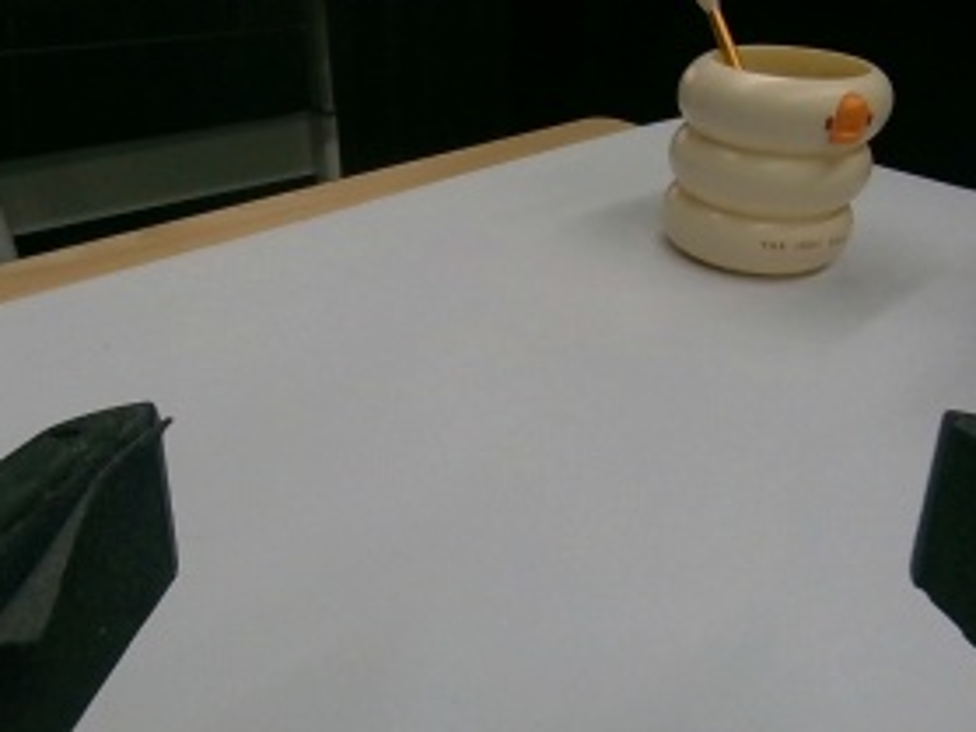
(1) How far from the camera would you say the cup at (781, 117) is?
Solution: 352 millimetres, roughly.
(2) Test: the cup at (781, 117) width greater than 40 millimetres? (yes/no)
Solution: Yes
